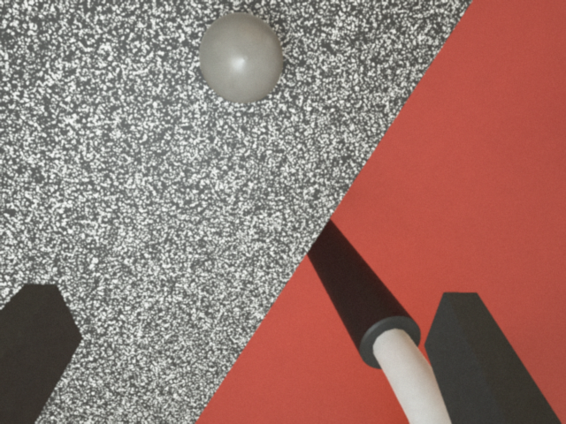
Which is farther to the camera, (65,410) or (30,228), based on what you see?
(65,410)

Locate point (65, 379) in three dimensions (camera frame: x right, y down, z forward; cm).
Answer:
(-26.5, 20.4, 43.4)

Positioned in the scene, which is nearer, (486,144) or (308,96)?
(308,96)

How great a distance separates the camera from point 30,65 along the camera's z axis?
1.033 ft

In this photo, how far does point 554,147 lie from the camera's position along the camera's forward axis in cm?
141.5

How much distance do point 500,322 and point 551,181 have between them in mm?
703

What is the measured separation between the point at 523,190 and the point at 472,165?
0.284m

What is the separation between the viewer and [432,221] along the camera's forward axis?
1434 millimetres

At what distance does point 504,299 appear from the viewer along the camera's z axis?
1.661m

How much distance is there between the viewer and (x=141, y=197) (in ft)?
1.225

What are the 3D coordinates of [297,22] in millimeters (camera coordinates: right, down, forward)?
(14, -181, 342)

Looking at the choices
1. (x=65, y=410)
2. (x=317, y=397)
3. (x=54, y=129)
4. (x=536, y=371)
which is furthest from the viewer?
(x=536, y=371)

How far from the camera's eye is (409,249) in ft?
4.795

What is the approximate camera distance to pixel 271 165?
0.387 meters

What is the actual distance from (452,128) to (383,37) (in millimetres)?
1084

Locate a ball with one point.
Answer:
(240, 57)

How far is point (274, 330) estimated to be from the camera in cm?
148.2

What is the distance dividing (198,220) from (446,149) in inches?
47.05
